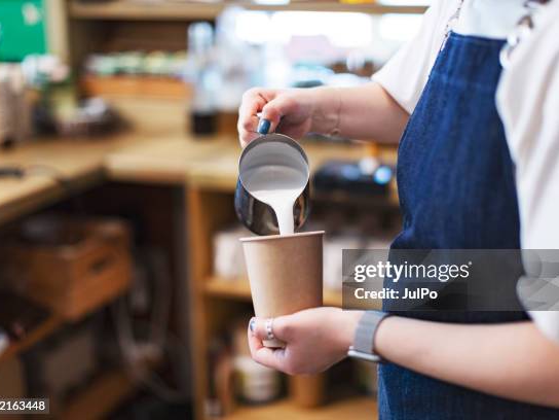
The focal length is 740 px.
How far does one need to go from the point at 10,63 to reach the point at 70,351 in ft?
3.22

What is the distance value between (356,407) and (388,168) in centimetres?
67

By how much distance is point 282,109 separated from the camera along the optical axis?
3.19 feet

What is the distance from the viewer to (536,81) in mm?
631

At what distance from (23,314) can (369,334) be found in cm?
131

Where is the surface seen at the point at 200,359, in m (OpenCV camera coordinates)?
(-0.22, 0.41, 2.02)

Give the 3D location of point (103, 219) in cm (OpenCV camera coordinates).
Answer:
(-55, 3, 232)

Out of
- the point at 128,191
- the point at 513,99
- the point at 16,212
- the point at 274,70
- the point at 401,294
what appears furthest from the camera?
the point at 128,191

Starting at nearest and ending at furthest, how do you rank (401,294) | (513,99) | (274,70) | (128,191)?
(513,99), (401,294), (274,70), (128,191)

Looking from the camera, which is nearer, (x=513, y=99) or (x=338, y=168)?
(x=513, y=99)

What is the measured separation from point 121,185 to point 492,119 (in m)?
1.96

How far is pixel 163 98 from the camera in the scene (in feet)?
7.71

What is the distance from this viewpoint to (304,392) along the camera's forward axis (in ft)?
6.50

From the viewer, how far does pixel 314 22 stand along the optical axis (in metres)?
2.17

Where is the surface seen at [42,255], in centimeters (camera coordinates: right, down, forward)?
(-62, 12, 193)

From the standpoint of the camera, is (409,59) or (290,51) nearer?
(409,59)

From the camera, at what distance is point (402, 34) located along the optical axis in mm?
2075

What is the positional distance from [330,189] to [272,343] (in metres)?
0.96

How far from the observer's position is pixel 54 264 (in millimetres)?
1917

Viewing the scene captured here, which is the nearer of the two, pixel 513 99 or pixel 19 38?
pixel 513 99

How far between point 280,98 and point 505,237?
1.24 ft

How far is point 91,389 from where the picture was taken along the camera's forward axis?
7.65ft

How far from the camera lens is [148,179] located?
193cm
